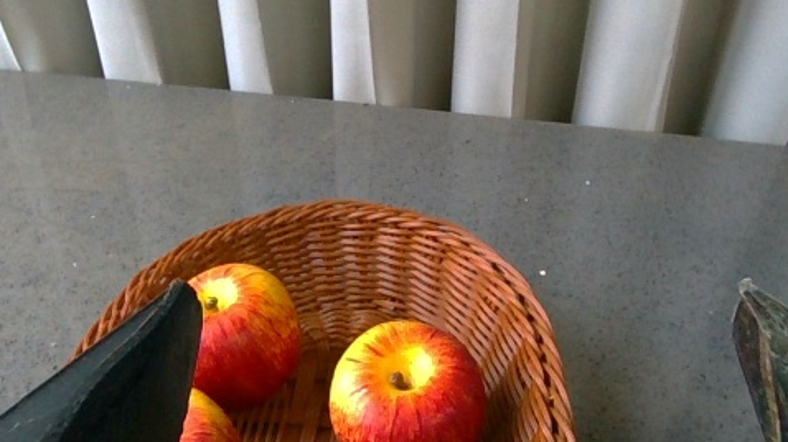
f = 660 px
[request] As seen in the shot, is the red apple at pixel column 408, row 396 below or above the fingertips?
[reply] below
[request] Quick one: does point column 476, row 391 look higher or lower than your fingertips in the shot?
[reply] lower
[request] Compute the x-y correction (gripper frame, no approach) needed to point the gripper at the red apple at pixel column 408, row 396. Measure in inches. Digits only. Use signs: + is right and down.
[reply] [-0.2, 6.2]
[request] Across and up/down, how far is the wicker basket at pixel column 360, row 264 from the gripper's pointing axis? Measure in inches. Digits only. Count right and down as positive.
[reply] [-1.4, 7.6]
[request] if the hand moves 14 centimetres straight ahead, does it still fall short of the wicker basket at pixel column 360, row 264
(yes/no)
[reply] yes
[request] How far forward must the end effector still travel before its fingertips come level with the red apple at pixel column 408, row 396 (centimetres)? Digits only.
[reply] 11.8
